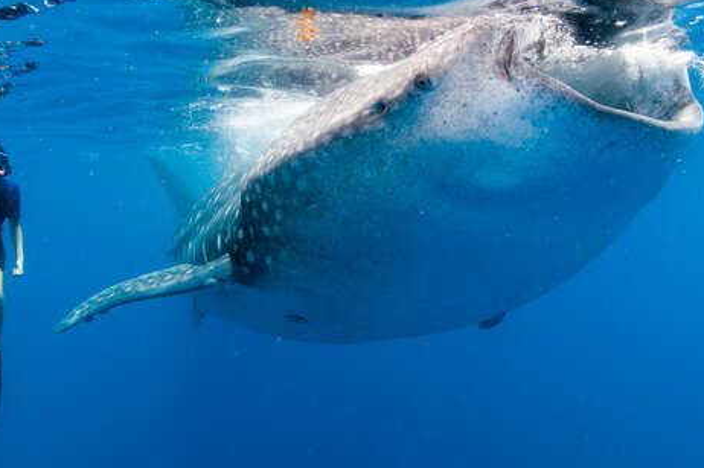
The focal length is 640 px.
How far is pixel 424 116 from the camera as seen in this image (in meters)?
2.43

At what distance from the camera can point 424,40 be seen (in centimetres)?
1002

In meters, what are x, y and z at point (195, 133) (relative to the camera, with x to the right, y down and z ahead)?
(-6.06, -3.89, 24.42)

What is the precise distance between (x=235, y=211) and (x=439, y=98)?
242 cm

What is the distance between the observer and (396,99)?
250 cm

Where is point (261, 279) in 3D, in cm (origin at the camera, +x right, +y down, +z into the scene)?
(-60, 30, 417)

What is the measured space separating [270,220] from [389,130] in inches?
51.5

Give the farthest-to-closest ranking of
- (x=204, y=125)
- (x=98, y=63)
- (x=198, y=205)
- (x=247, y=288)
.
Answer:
(x=204, y=125) → (x=98, y=63) → (x=198, y=205) → (x=247, y=288)

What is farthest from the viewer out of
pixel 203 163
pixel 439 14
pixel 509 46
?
pixel 203 163

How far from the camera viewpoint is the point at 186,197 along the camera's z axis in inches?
418

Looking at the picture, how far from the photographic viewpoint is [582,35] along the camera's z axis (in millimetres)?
6065

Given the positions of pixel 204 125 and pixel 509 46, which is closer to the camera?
pixel 509 46

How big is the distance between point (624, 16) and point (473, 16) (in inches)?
86.7

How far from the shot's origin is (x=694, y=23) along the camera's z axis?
36.0ft

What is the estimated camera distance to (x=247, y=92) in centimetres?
1584

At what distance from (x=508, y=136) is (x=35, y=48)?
43.1 feet

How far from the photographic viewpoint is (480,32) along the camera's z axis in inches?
83.5

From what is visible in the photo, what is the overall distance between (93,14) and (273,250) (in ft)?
28.7

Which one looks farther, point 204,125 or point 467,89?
point 204,125

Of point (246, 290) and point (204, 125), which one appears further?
point (204, 125)

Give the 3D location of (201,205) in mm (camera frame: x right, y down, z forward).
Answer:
(-1677, -324, 7047)

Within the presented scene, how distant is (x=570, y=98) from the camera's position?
2.19 meters

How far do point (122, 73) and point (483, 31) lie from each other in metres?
14.8
